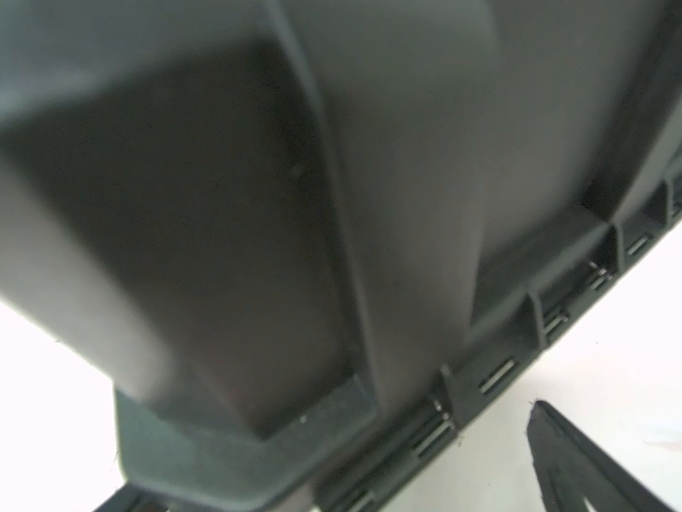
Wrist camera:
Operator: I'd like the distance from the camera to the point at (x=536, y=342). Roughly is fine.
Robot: approximately 0.07 m
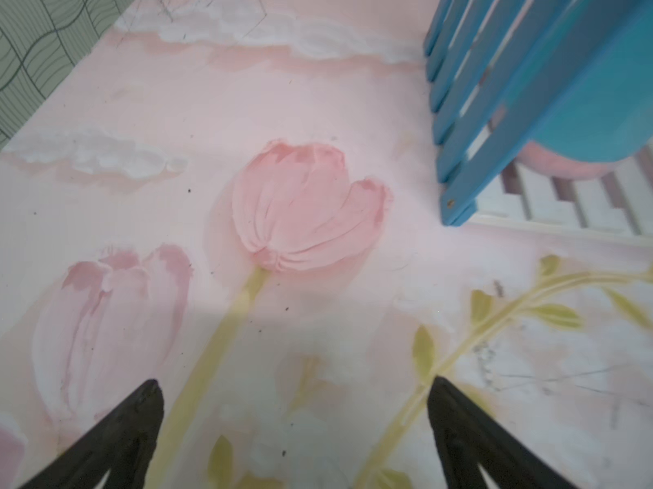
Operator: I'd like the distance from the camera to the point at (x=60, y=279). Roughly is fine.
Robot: approximately 0.15 m
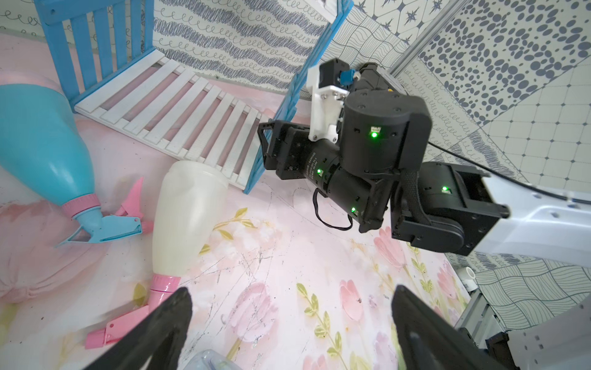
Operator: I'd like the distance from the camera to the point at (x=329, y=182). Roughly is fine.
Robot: approximately 0.24 m
